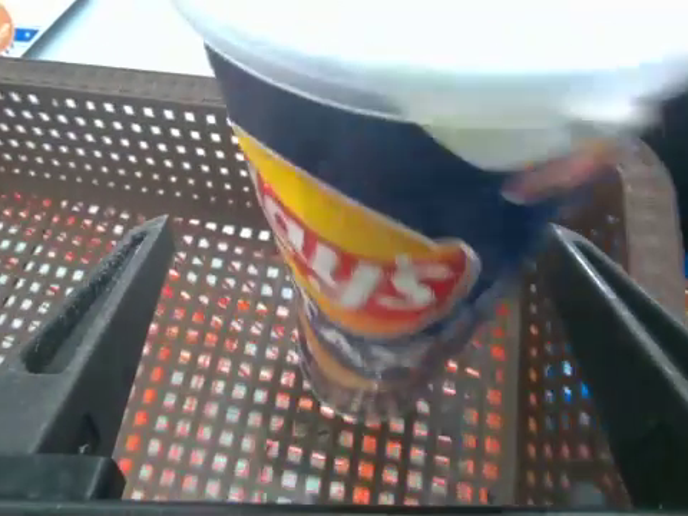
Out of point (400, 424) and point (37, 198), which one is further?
point (37, 198)

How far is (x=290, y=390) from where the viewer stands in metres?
0.228

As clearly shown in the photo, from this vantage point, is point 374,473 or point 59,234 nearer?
point 374,473

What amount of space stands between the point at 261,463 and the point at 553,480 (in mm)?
123

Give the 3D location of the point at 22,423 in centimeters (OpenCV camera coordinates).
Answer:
(-4.8, 2.5, 6.6)

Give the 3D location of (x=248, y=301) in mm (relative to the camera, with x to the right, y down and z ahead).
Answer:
(-52, 24, 250)

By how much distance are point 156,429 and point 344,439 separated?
0.297 ft

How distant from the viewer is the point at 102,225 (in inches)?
10.78

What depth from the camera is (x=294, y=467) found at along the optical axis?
0.693ft

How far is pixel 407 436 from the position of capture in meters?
0.216

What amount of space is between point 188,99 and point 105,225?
0.107 meters

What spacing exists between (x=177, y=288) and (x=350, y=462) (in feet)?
0.421

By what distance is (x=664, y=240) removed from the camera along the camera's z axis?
0.180 meters

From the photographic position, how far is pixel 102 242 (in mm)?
266

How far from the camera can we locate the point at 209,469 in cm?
21.1

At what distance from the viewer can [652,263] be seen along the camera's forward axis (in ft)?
0.574
